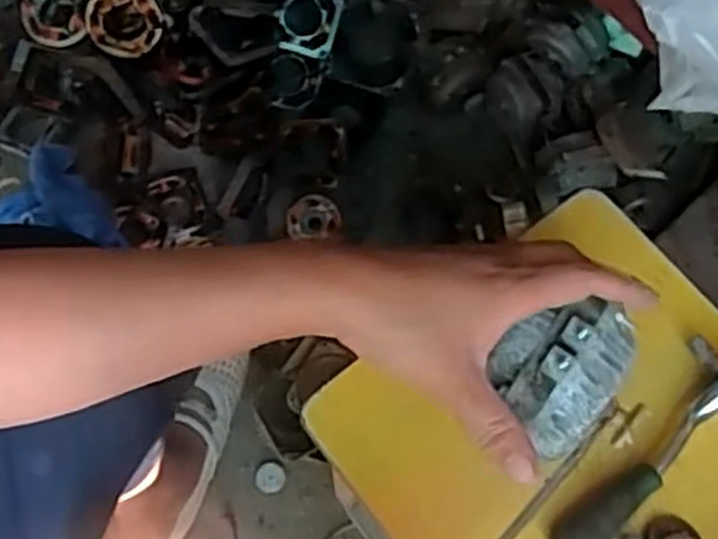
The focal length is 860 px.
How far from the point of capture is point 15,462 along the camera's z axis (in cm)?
45.2

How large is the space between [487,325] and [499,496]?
124 millimetres

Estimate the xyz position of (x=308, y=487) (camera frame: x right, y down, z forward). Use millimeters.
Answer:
(-53, 228, 903)

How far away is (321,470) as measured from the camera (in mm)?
906

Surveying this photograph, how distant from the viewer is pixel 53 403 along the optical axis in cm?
41.4

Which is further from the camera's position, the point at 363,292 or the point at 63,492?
the point at 63,492

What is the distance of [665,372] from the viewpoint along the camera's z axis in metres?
0.51

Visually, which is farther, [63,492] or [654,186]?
[654,186]

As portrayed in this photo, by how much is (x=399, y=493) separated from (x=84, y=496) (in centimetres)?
18.0

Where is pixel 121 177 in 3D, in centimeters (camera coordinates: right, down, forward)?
(-26.7, -10.4, 95.7)

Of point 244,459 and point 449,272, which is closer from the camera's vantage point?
point 449,272

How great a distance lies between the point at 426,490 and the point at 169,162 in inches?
26.92

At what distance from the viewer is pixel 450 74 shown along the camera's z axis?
3.300ft

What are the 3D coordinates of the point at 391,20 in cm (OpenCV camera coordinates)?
(3.8, -29.3, 100.8)

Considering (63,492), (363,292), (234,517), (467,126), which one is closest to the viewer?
(363,292)

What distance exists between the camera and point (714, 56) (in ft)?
1.06

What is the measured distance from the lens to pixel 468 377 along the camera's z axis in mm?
399

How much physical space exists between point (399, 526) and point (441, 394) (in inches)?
4.47

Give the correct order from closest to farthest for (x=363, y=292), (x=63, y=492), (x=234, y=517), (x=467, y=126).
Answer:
1. (x=363, y=292)
2. (x=63, y=492)
3. (x=234, y=517)
4. (x=467, y=126)

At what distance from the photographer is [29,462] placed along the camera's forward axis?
0.45 m

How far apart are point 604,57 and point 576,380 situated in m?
0.66

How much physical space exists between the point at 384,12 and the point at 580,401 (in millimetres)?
696

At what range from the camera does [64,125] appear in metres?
1.02
